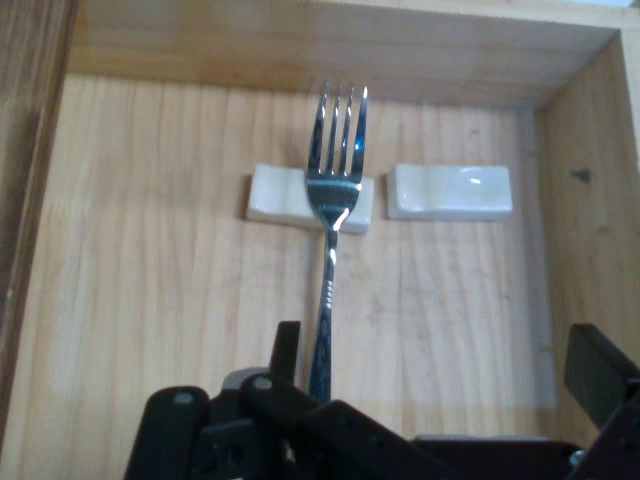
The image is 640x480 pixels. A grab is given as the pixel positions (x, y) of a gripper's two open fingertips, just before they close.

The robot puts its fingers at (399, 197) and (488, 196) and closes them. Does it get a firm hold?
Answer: No

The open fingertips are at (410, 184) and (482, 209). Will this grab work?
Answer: No

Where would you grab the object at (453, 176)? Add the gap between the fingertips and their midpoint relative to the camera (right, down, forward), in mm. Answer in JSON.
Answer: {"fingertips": [[443, 158], [448, 237]], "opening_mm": 53, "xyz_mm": [78, -26, 377]}

